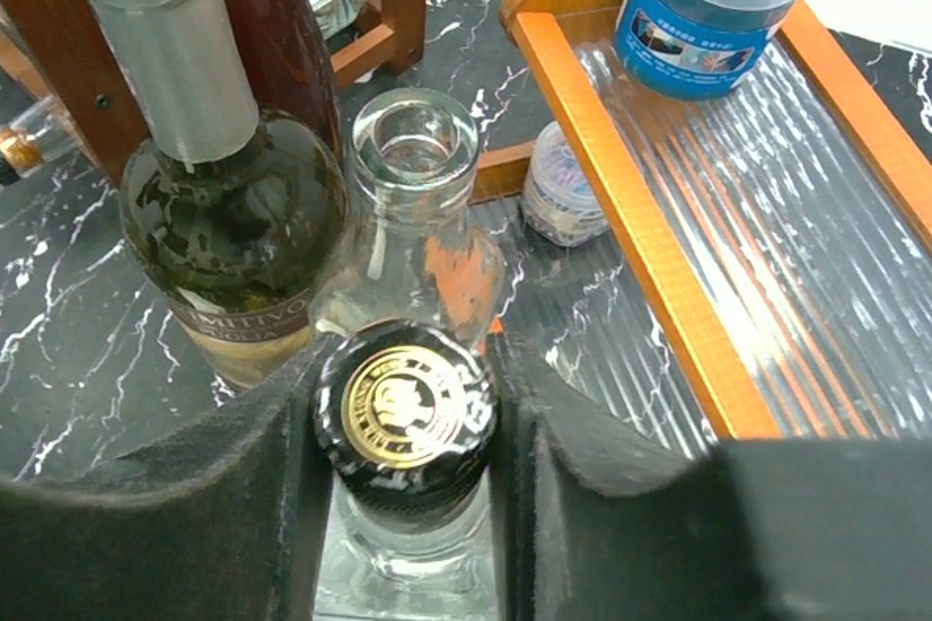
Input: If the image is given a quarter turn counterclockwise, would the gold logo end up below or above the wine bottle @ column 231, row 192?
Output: above
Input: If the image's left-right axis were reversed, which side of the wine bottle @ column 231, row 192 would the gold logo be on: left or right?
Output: left
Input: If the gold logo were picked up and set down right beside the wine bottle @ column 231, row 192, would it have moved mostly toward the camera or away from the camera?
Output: away from the camera
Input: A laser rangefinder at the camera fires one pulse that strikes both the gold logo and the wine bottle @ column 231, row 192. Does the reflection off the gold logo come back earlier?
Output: yes
